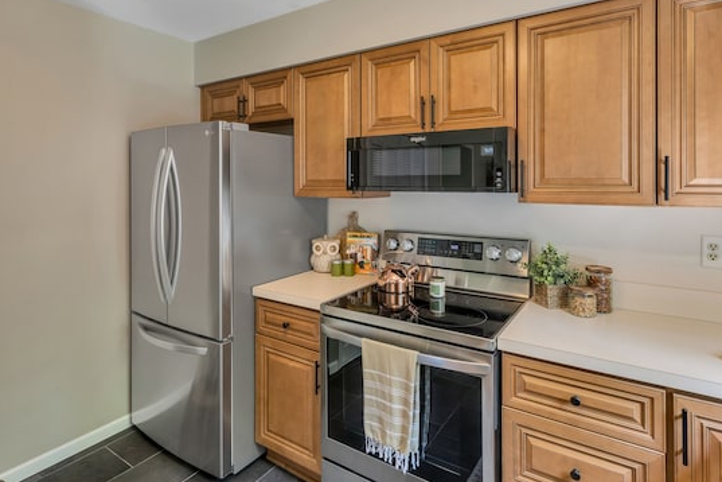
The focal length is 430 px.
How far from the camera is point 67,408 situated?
2.18 meters

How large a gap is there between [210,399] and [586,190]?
1.87 metres

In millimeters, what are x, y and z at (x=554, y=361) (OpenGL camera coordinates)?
(619, -385, -1418)

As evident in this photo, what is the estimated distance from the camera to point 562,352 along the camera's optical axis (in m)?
1.40

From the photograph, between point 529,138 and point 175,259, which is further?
point 175,259

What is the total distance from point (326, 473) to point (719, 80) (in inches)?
81.1

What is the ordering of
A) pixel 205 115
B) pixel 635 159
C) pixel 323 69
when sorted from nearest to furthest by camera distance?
pixel 635 159, pixel 323 69, pixel 205 115

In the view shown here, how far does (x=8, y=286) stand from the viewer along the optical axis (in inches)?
75.4

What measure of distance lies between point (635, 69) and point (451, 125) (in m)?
0.66

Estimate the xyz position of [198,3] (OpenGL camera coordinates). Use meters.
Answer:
(-0.83, 1.22, -2.10)

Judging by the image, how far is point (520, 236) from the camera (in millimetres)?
2041

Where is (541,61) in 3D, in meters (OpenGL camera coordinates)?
(0.70, 0.70, -1.66)

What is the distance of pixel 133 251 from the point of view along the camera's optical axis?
7.59 feet

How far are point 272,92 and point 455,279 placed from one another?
56.4 inches

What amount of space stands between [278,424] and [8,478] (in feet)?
4.24

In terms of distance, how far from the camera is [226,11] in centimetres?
220

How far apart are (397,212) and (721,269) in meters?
1.37

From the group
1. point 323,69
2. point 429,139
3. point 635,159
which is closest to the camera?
point 635,159

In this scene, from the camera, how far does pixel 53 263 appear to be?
206 cm

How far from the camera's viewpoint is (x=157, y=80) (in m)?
2.47

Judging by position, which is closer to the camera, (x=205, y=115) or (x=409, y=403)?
(x=409, y=403)

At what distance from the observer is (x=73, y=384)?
2188 millimetres
